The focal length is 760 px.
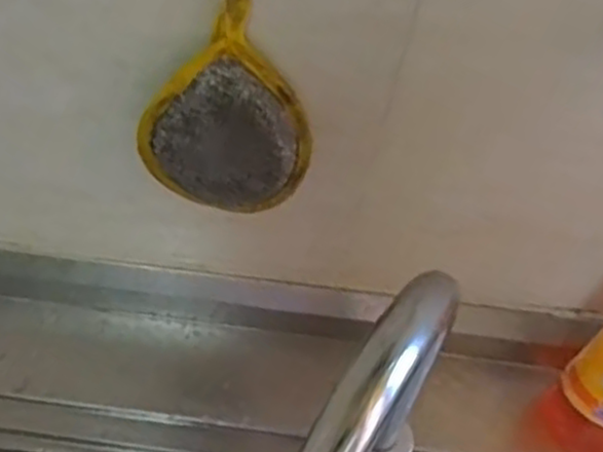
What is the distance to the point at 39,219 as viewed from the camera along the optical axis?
571 mm

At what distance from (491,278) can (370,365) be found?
0.348m

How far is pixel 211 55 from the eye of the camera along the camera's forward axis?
439 millimetres

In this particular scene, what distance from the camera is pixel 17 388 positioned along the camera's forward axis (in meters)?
0.596

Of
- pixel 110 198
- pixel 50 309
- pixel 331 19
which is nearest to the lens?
pixel 331 19

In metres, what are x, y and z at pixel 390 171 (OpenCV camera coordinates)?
(0.059, -0.035, 0.531)

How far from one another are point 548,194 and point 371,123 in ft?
0.436

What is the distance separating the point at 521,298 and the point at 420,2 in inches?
11.39

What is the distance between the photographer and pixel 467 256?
59.2 cm

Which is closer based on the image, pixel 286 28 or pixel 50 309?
pixel 286 28

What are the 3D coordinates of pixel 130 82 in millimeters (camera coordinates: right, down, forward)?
(-108, -89, 482)

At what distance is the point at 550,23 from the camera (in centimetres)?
43.5

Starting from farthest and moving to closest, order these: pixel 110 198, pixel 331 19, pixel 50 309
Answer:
pixel 50 309 > pixel 110 198 > pixel 331 19

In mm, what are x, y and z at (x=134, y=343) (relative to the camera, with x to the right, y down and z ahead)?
(-145, 101, 636)

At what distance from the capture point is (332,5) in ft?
1.430

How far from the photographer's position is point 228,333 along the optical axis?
0.648 metres

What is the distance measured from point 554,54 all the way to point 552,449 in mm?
328

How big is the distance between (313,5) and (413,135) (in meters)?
0.112

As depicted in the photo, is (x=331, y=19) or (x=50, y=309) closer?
(x=331, y=19)

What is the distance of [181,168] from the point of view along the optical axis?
0.484 m

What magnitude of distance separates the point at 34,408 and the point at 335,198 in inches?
11.70

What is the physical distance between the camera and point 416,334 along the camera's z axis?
29.5 cm
